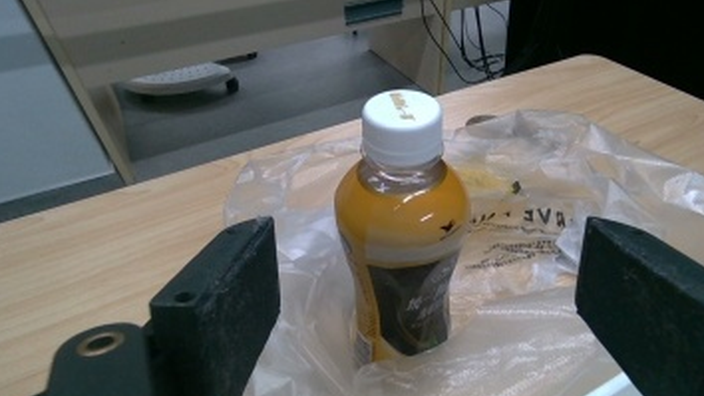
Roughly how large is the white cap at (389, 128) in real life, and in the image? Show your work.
Physical size ~ 2.8 cm
Edges: (362, 128), (440, 128)
Size in pixels = 440 - 362 = 78 px
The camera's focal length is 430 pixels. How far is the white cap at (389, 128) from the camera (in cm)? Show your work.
Depth = focal length * physical size / size in pixels = 430 * 2.8 / 78 = 15.4 cm
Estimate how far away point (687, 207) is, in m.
0.268
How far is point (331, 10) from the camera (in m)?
1.352
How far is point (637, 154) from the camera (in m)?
0.289
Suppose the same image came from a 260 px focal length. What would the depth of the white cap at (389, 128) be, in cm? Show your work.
Depth = focal length * physical size / size in pixels = 260 * 2.8 / 78 = 9.3 cm
